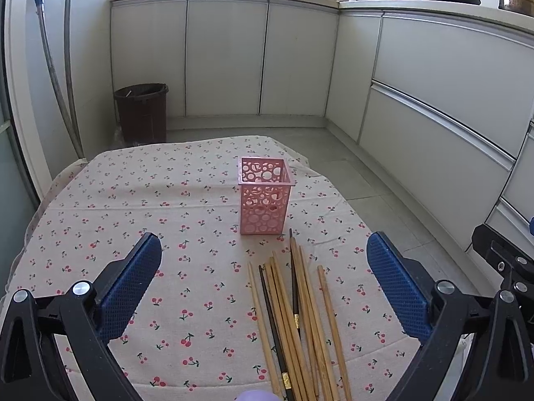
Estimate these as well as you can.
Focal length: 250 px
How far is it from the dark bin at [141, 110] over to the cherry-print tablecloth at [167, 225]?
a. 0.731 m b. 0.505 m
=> a
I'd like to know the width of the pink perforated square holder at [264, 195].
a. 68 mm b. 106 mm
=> a
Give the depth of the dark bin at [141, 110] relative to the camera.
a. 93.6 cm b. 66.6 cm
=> a
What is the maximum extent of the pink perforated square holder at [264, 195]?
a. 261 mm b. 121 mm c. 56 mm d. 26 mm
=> b
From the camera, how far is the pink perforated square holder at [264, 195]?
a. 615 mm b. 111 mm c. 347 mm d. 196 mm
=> c
